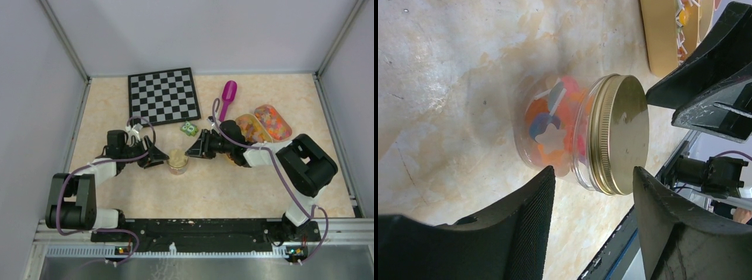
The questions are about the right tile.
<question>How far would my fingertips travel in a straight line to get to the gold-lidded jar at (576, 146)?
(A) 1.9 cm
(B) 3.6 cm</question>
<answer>A</answer>
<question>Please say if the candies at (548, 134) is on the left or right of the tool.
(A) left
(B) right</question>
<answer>A</answer>
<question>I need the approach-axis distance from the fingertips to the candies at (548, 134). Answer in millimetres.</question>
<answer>29 mm.</answer>
